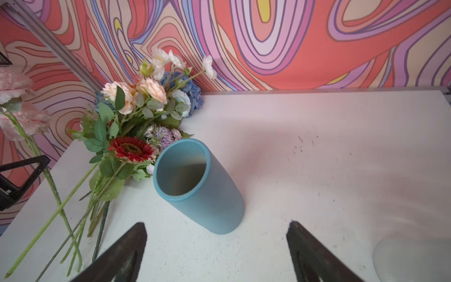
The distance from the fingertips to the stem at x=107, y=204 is 0.41 m.
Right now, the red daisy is 0.34 m from the gripper tips.
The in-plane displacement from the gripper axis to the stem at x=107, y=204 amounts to 0.27 m to the left and 0.22 m down.
